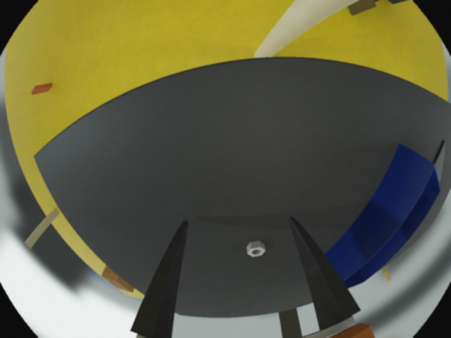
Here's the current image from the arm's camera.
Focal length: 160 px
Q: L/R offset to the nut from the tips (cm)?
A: right by 1.9 cm
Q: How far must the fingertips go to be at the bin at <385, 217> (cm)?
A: 15.9 cm
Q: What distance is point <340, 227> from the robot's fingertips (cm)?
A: 12.9 cm
